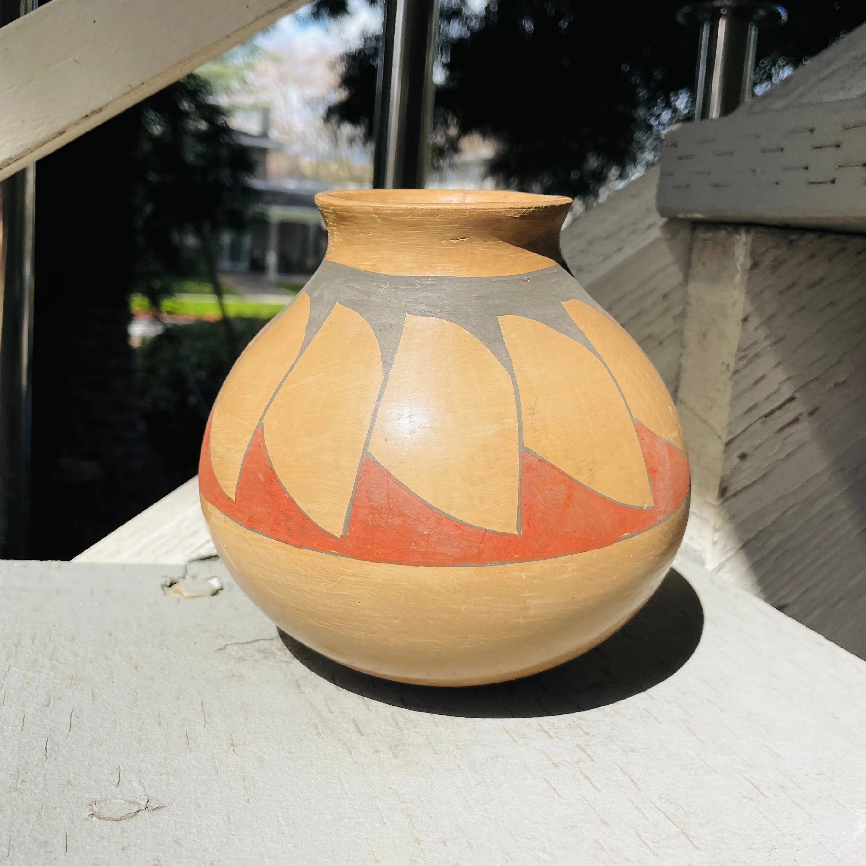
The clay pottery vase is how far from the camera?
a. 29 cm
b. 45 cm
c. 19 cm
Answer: b
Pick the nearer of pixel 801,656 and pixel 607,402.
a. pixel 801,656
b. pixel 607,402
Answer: b
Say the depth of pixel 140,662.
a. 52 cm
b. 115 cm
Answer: a
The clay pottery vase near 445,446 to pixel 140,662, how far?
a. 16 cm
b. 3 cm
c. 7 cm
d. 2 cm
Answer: a
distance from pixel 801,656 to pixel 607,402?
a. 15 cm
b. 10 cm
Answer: a
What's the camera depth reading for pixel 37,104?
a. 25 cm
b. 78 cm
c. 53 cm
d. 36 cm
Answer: c
